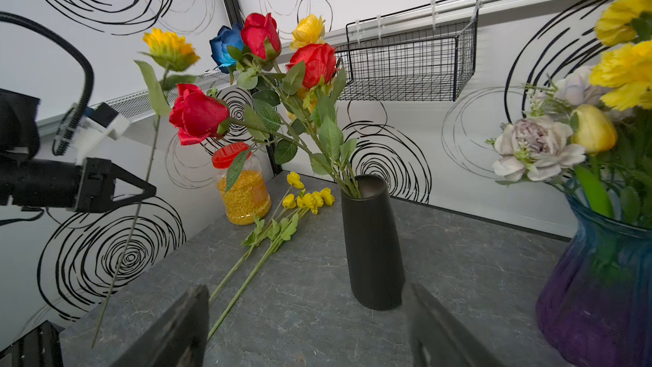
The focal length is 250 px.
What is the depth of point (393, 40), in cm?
55.0
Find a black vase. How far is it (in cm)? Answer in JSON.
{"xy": [370, 227], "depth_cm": 38.0}
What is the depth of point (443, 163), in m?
0.619
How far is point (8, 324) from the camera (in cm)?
53.4
